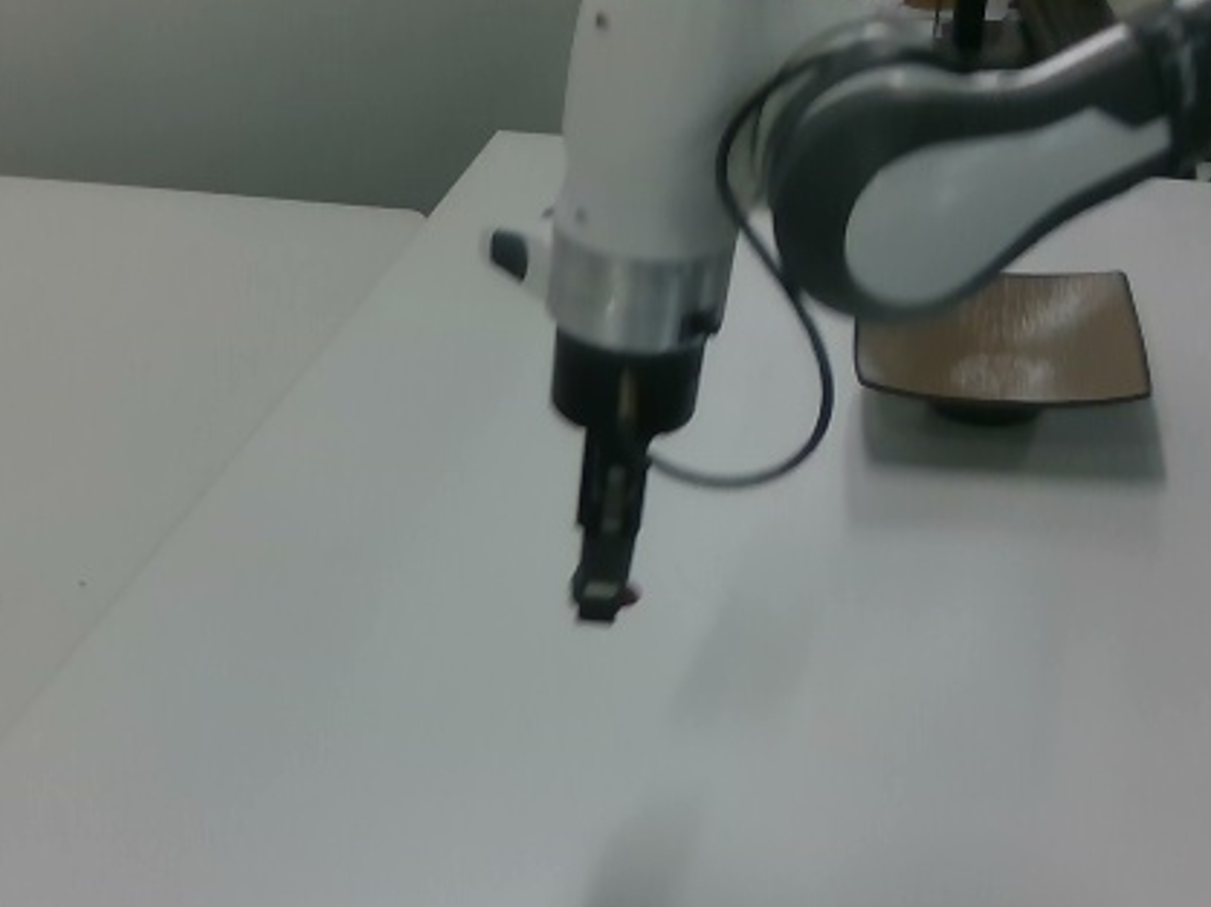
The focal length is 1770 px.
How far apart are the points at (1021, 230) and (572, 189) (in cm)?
20.2
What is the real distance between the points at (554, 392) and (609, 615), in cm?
13.9
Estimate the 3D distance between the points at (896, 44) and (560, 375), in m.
0.22
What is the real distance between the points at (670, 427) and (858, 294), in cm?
16.1
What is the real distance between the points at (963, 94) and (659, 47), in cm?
12.6
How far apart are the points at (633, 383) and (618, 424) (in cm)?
2.3
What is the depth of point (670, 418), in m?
0.87
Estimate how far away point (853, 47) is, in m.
0.75
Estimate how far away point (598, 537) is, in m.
0.88
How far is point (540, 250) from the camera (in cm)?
85.0
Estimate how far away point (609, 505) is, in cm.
87.7
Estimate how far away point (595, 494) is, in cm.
89.2
